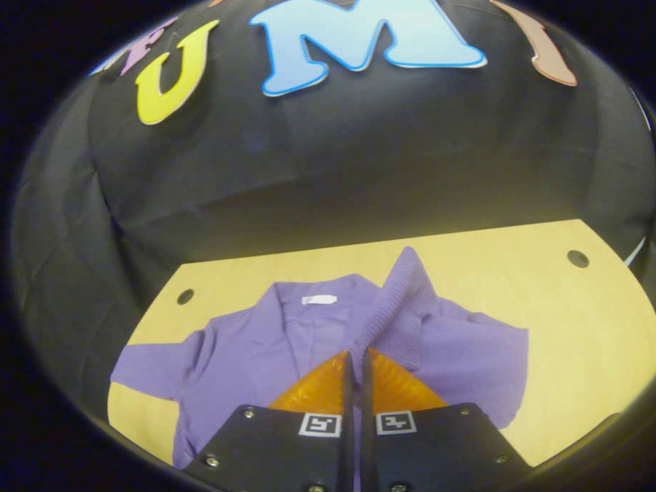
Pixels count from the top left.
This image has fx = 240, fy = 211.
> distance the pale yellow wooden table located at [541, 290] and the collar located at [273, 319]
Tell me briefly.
I'd say 17.1 inches.
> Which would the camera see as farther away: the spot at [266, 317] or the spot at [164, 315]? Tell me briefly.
Farther: the spot at [164, 315]
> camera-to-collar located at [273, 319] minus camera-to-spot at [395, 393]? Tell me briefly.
The gap is 10.0 inches.
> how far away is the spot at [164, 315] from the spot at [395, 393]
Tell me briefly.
About 22.1 inches apart.
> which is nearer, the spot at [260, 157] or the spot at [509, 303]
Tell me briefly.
The spot at [509, 303], it seems.
